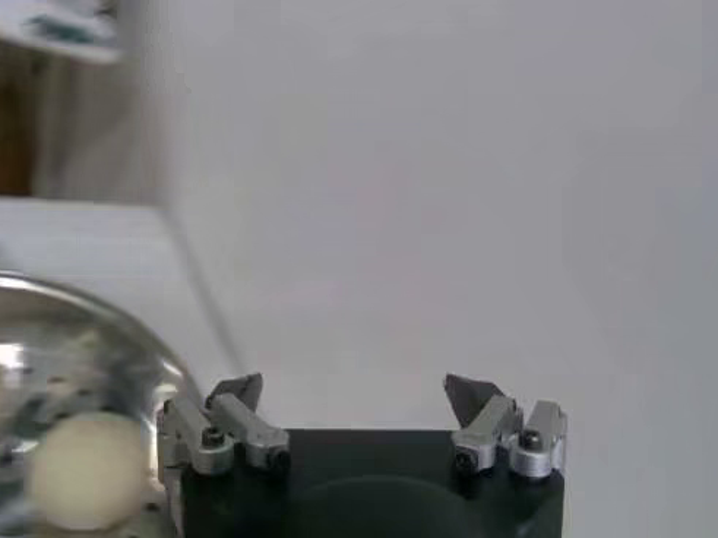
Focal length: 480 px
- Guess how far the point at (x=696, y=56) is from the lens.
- 26.2 centimetres
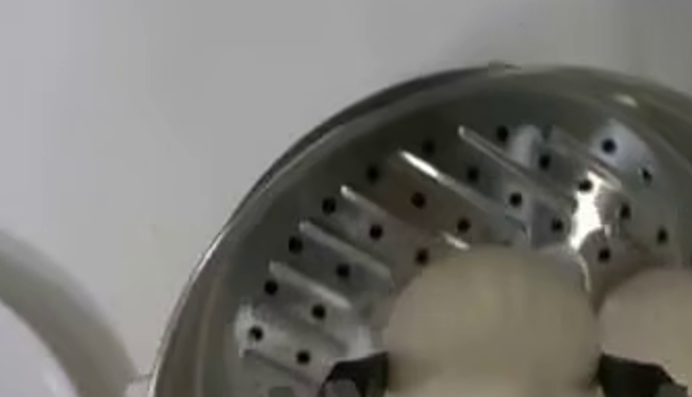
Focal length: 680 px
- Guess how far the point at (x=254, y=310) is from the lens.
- 32.0 centimetres
